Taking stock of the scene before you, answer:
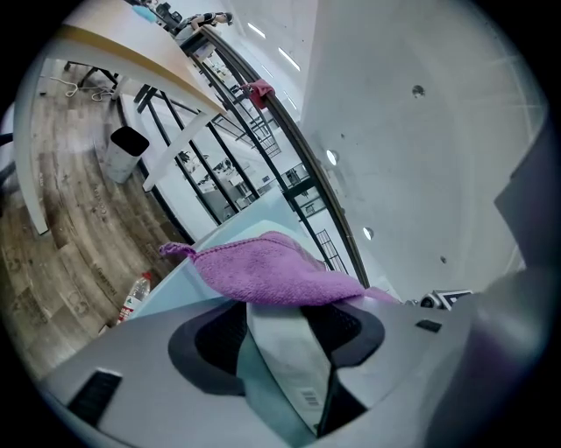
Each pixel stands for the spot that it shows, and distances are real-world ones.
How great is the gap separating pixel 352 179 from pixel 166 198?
5545 mm

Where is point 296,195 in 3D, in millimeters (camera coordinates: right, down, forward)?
(98, -174, 793)

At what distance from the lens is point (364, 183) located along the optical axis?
162.55 inches

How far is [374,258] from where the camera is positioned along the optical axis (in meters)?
5.044

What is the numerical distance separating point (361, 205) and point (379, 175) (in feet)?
6.308

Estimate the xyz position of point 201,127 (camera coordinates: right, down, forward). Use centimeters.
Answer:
(-42.2, -51.7, 55.2)

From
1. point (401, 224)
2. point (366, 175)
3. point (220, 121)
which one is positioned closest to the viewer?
point (220, 121)

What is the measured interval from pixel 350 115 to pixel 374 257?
227.98 inches

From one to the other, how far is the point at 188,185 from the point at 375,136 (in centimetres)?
397.6

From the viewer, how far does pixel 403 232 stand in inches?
125.48

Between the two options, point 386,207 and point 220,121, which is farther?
point 386,207

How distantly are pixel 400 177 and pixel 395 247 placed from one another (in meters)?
2.583

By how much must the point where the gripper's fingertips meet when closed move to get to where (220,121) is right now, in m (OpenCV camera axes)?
(-1.139, -1.999, 1.899)

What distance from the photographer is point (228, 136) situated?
259.9 cm

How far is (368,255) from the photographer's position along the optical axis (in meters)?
5.265

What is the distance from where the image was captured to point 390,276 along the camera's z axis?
4309 mm

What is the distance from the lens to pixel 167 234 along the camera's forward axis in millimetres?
725

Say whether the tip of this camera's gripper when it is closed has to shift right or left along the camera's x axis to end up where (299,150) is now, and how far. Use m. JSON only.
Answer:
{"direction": "right", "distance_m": 0.096}

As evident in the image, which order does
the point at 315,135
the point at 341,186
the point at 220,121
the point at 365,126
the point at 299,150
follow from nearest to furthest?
the point at 299,150, the point at 220,121, the point at 365,126, the point at 315,135, the point at 341,186

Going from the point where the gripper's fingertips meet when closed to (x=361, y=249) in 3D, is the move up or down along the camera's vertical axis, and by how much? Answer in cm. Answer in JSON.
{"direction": "down", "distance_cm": 115.5}

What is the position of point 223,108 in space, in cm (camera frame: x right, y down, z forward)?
(-28.8, -58.8, 52.0)

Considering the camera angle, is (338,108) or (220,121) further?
(338,108)

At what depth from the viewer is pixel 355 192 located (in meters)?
4.937

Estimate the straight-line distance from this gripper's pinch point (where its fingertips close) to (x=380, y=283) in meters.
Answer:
6.186

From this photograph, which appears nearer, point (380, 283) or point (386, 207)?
point (386, 207)

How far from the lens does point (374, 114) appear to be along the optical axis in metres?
2.120

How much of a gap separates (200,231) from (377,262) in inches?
252.57
